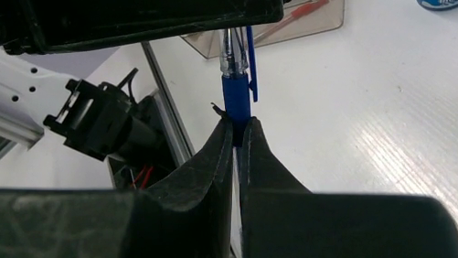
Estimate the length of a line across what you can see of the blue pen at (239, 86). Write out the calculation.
True size ≈ 1.4 cm
Edges: (222, 88), (256, 85)
Size in pixels = √((256 - 222)² + (88 - 85)²) = 34 px
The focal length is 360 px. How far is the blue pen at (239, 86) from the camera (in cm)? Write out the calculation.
Depth = focal length · true size / size in pixels = 360 · 1.4 / 34 = 14.8 cm
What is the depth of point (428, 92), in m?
0.35
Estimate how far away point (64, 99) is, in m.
0.40
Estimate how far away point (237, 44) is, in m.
0.13
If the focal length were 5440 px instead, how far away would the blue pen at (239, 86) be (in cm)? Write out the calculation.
Depth = focal length · true size / size in pixels = 5440 · 1.4 / 34 = 224.0 cm
